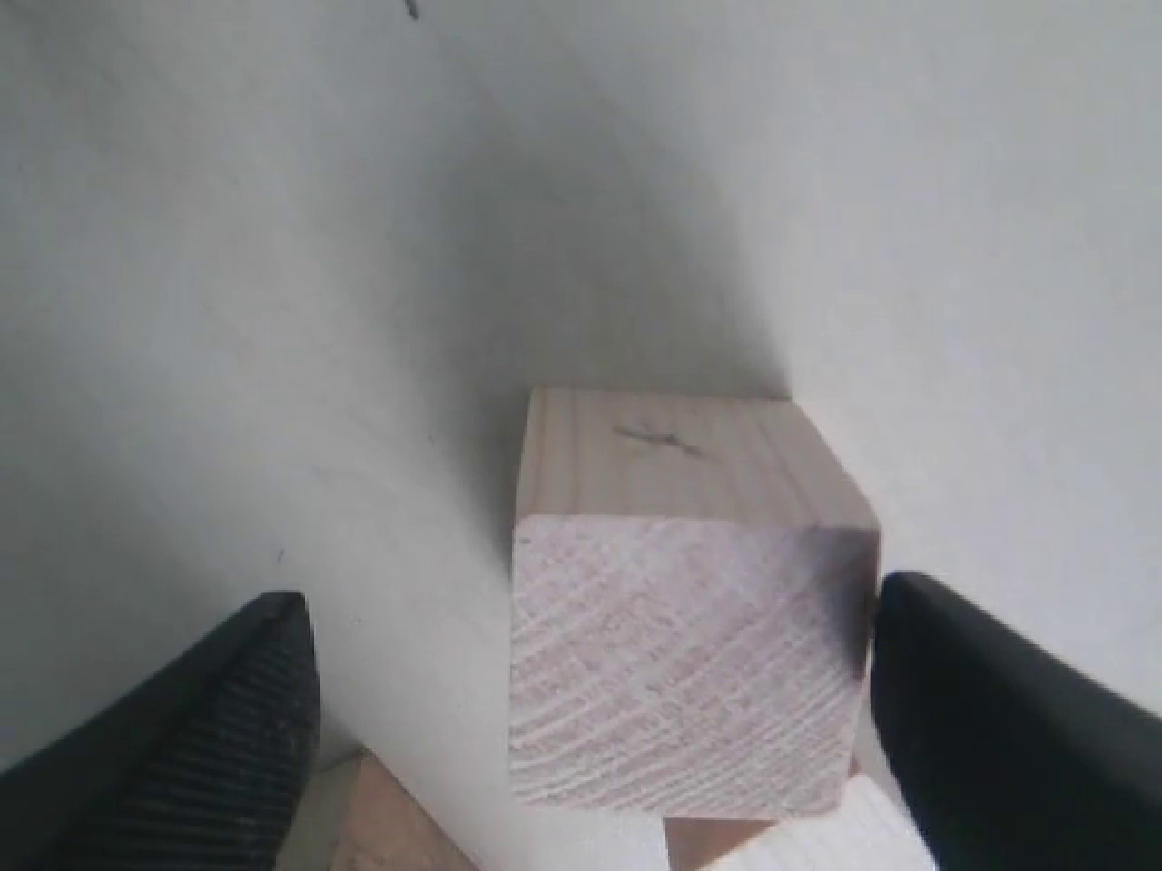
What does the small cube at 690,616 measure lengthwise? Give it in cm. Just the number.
6.9
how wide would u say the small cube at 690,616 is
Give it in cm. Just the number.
4.9
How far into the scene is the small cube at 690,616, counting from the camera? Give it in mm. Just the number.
121
